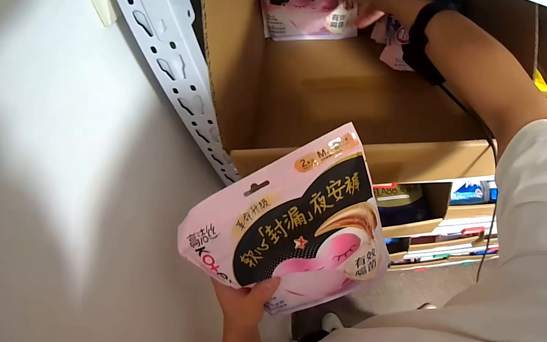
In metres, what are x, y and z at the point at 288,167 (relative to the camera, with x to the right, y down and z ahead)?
(0.014, -0.004, 0.269)

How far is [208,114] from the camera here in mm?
336

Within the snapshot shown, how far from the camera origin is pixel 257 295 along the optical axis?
306 mm

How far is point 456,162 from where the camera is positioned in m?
0.33

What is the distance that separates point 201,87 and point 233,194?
118 mm

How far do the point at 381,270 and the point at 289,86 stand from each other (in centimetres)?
36.2

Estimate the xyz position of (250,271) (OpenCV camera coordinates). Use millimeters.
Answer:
(-26, 103, 286)

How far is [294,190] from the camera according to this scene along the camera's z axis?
270mm

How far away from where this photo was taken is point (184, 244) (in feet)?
0.93

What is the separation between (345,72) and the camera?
0.51 metres

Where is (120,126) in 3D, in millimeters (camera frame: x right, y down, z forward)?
(-167, -47, 277)

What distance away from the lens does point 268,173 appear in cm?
27.1

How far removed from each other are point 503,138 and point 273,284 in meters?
0.29

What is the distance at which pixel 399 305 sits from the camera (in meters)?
1.37

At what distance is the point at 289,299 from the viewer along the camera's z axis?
32.8 centimetres

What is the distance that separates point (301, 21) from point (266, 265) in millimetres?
478
